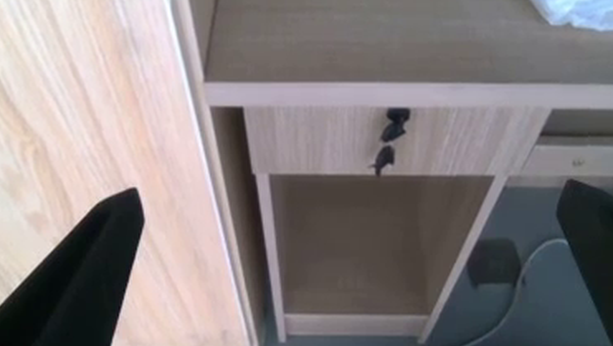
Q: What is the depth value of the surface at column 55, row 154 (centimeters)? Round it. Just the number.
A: 54
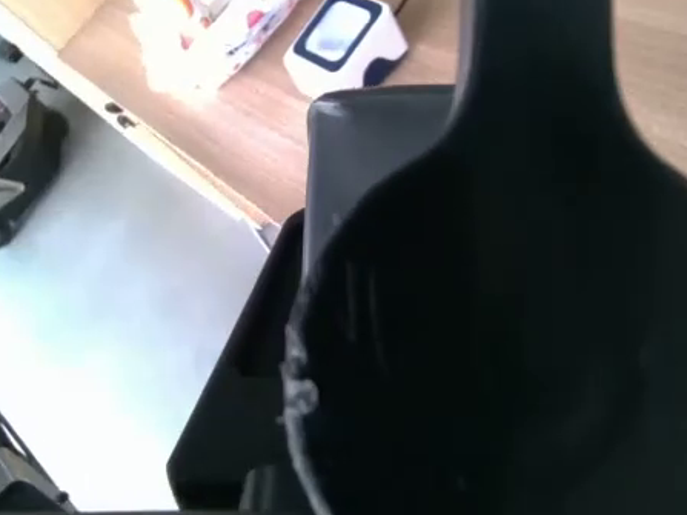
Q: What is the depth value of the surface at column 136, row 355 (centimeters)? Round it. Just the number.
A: 152
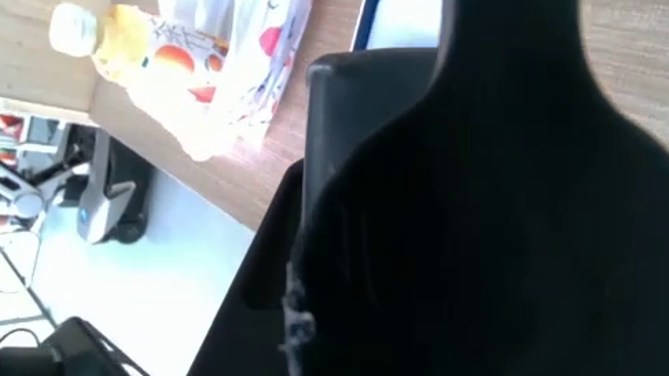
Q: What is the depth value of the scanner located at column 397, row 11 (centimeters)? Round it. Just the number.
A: 30
